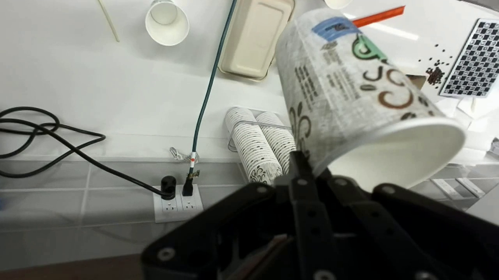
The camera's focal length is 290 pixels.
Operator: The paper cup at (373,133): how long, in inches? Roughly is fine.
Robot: 5 in
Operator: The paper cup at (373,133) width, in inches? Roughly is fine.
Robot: 3 in
